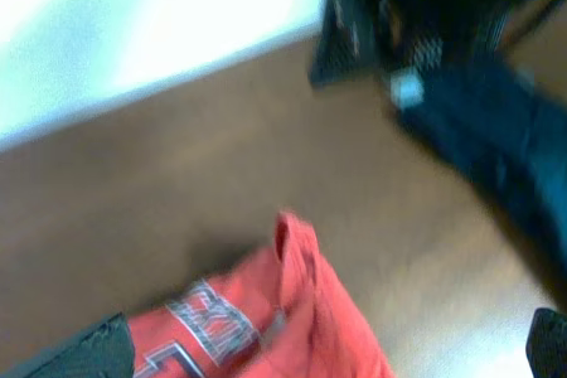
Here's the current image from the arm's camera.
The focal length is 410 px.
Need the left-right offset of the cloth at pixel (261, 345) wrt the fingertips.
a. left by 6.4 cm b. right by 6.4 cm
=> a.
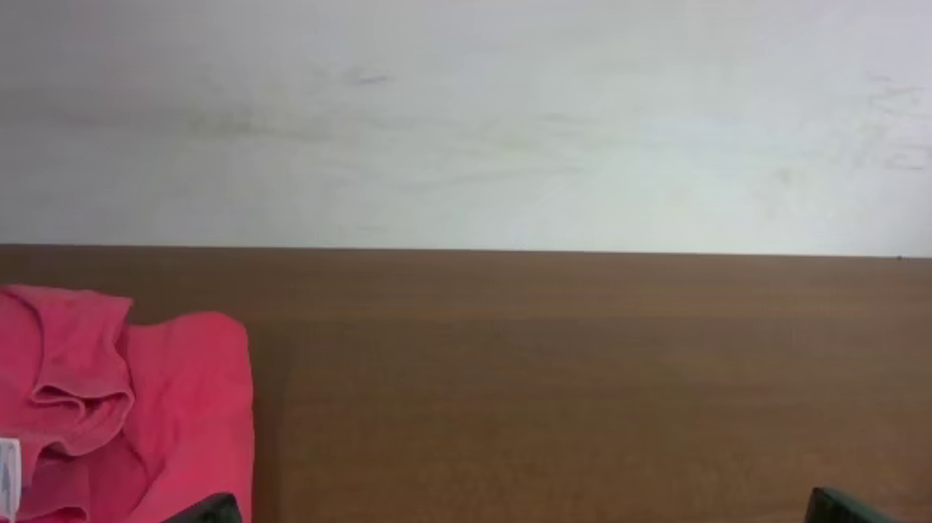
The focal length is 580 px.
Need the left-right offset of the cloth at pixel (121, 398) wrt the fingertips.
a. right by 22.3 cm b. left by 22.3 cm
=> b.
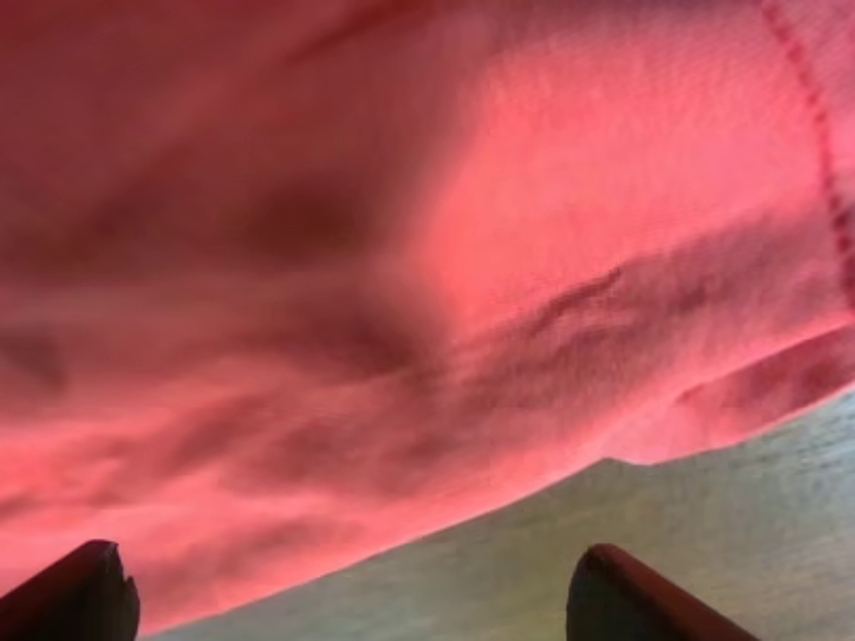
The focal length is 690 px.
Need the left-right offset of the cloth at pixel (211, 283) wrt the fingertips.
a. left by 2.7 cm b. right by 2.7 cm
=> a.
